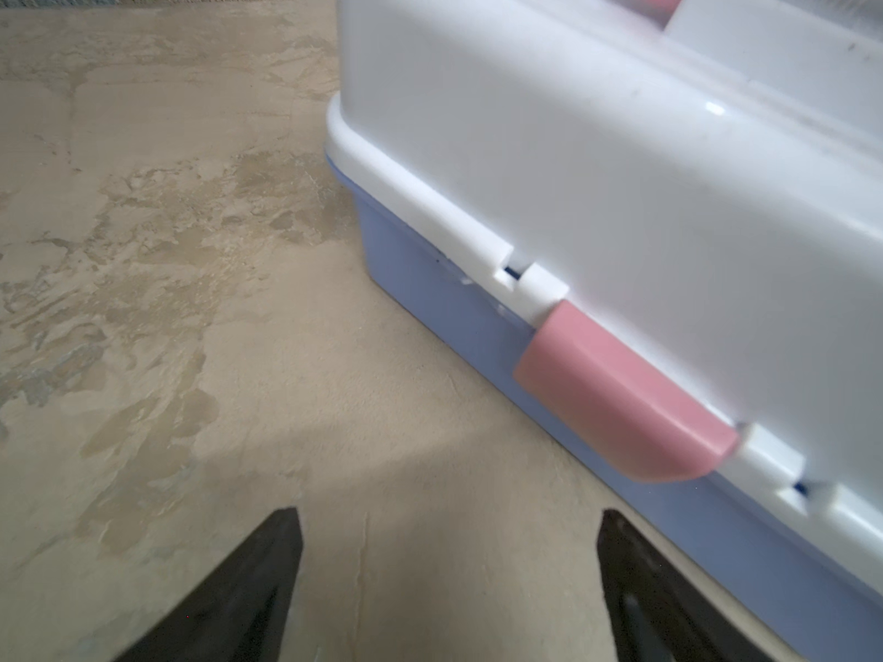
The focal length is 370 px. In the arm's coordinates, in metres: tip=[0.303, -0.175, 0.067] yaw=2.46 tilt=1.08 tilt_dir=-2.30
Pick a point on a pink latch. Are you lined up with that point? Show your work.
Pink latch: at (624, 395)
Going straight down, the gripper lands at: (431, 555)
Gap right in the image ≈ 0.042 m
Gap up in the image ≈ 0.025 m
Image right, in the arm's axes = (cos(yaw), sin(yaw)) = (cos(2.46), sin(2.46)) = (-0.777, 0.630)
Image up, in the arm's axes = (-sin(yaw), cos(yaw)) = (-0.630, -0.777)
Move = gap right × image right + gap up × image up = 0.042 × (-0.777, 0.630) + 0.025 × (-0.630, -0.777) = (-0.048, 0.007) m
New position = tip + move = (0.303, -0.175) + (-0.048, 0.007) = (0.255, -0.168) m
Length of the move = √((-0.048)² + 0.007²) = 0.049 m
Lined up (within 0.02 m)? 0.049 ≥ 0.02, so no
